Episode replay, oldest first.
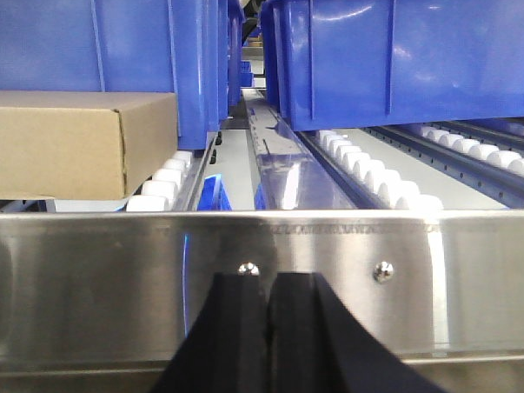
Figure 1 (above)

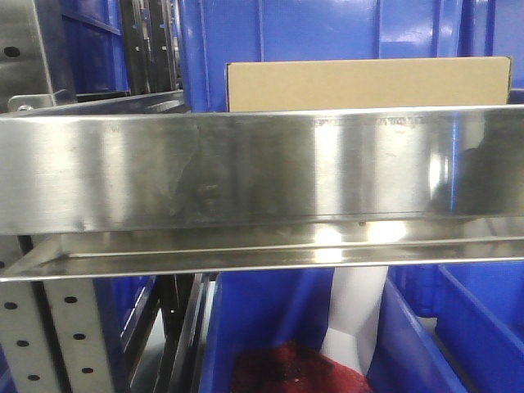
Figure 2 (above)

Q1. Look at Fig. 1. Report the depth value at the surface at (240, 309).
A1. 9.2 centimeters

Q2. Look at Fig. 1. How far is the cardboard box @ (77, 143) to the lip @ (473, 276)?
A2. 20.2 centimeters

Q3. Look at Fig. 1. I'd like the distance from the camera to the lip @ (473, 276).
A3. 19.1 centimeters

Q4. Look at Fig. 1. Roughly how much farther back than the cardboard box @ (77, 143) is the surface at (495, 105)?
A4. 34.6 centimeters

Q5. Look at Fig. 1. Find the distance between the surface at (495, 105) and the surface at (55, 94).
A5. 52.9 centimeters

